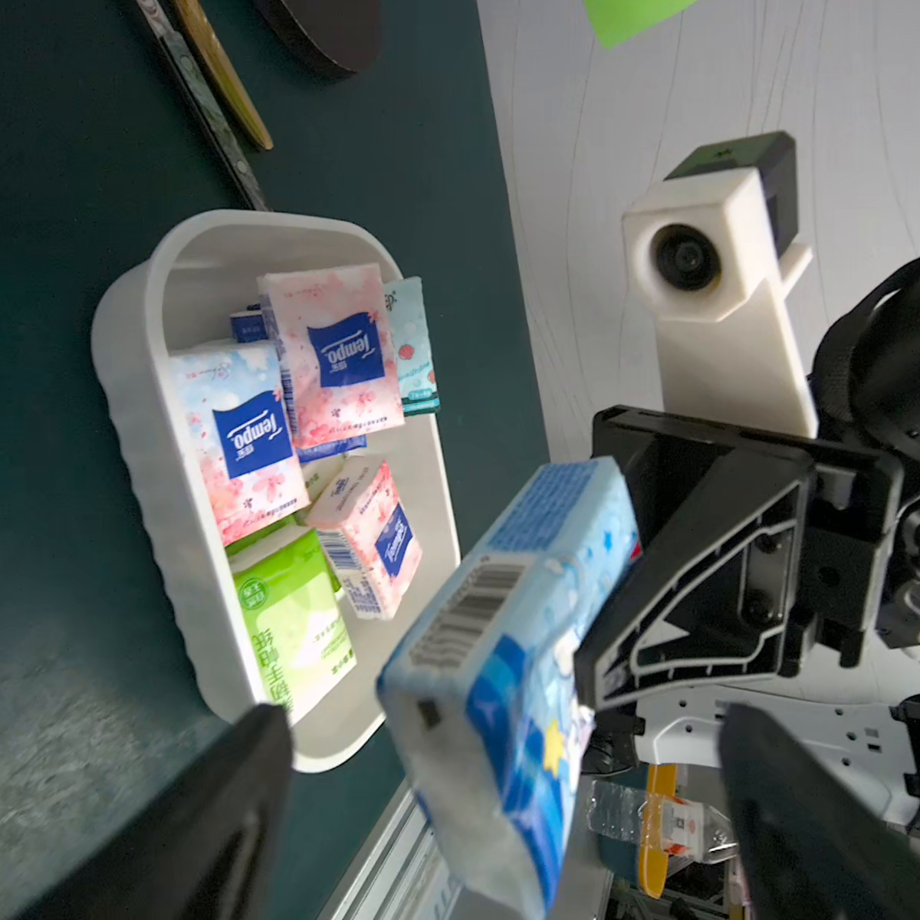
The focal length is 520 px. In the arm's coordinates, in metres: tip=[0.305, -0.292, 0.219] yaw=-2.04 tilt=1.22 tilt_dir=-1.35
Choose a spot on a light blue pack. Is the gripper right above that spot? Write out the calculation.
Light blue pack: at (477, 694)
Spot straight below the gripper: (510, 739)
Gap right in the picture: about -0.012 m
Gap up in the picture: about 0.011 m
Picture right, in the arm's axes = (cos(yaw), sin(yaw)) = (cos(-2.04), sin(-2.04)) = (-0.452, -0.892)
Picture up, in the arm's axes = (-sin(yaw), cos(yaw)) = (0.892, -0.452)
Move = gap right * picture right + gap up * picture up = -0.012 * (-0.452, -0.892) + 0.011 * (0.892, -0.452) = (0.015, 0.006) m
Goal = tip + move = (0.305, -0.292) + (0.015, 0.006) = (0.320, -0.286) m
Distance to move = sqrt(0.015^2 + 0.006^2) = 0.016 m
Lined up (within 0.02 m)? 0.016 < 0.02, so yes
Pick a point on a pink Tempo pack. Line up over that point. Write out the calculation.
Pink Tempo pack: at (359, 519)
Spot straight below the gripper: (510, 739)
Gap right in the picture: about 0.113 m, ignoring height (the point only appears left of the landing spot because of the viewpoint)
Gap up in the picture: about 0.045 m
Picture right, in the arm's axes = (cos(yaw), sin(yaw)) = (cos(-2.04), sin(-2.04)) = (-0.452, -0.892)
Picture up, in the arm's axes = (-sin(yaw), cos(yaw)) = (0.892, -0.452)
Move = gap right * picture right + gap up * picture up = 0.113 * (-0.452, -0.892) + 0.045 * (0.892, -0.452) = (-0.011, -0.121) m
Goal = tip + move = (0.305, -0.292) + (-0.011, -0.121) = (0.294, -0.413) m
Distance to move = sqrt((-0.011)^2 + (-0.121)^2) = 0.121 m
Lined up to begin with (within 0.02 m)? 0.121 >= 0.02, so no
